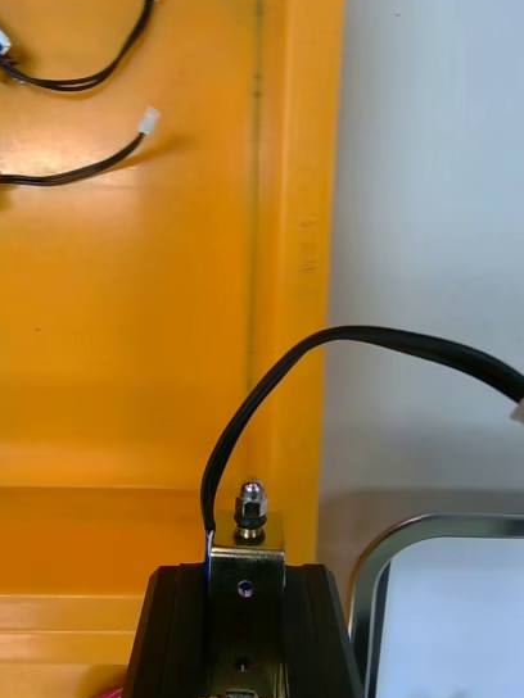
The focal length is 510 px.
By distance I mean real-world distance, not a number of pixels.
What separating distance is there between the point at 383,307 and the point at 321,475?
84 millimetres

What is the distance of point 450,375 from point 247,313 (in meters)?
0.10

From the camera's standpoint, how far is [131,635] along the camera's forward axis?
178 mm

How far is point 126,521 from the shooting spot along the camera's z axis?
216 millimetres

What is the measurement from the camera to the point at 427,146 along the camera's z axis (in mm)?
210

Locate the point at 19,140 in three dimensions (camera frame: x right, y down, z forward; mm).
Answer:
(-97, -84, 197)

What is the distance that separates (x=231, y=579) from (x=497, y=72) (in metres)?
0.22

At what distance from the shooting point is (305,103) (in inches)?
5.51

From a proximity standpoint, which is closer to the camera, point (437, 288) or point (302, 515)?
point (302, 515)

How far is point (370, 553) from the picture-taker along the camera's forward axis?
217mm

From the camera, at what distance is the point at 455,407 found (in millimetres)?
237

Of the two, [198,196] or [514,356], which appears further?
[514,356]

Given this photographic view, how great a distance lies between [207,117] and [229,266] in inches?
2.36

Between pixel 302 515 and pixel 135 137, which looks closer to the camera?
pixel 302 515

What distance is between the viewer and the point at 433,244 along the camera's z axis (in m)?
0.22

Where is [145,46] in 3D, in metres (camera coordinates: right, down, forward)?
(-0.045, -0.118, 0.192)

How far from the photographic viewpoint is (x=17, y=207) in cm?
20.3
